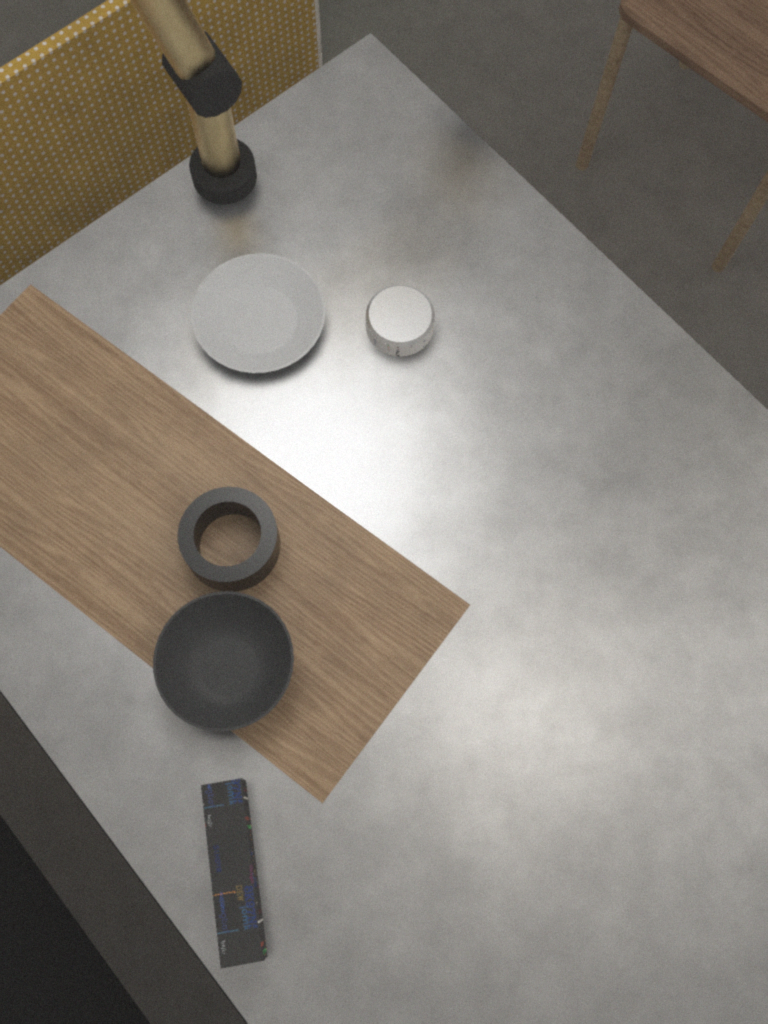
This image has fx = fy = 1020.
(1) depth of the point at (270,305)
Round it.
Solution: 1.3 m.
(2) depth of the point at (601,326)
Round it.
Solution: 1.3 m.
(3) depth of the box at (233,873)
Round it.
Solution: 1.0 m.
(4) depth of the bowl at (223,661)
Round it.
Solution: 1.1 m.
